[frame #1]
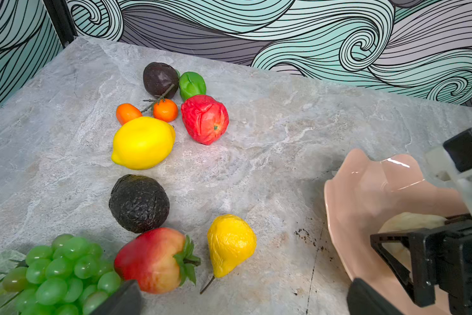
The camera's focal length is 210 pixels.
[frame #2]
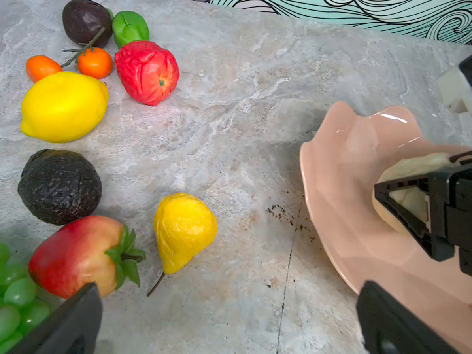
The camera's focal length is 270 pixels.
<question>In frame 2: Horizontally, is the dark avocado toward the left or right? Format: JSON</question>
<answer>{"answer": "left"}</answer>
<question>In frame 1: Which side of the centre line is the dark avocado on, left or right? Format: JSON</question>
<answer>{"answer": "left"}</answer>
